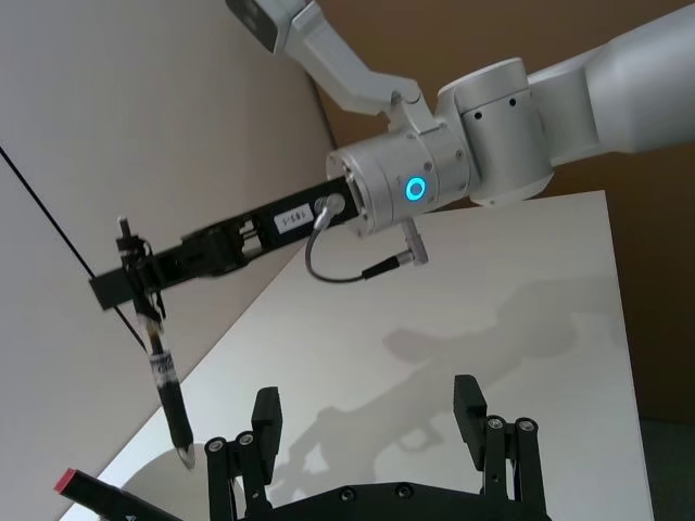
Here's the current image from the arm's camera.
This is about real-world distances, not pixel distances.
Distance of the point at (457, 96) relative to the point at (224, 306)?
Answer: 19.9 in
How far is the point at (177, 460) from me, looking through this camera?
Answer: 12.5 in or so.
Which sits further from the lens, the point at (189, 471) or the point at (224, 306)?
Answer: the point at (224, 306)
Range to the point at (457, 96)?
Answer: 10.6 in from the camera.
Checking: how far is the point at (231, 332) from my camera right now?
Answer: Approximately 23.1 in.
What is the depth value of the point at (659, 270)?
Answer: I'd estimate 28.4 in.
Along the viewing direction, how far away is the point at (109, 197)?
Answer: It's roughly 20.3 in from the lens.
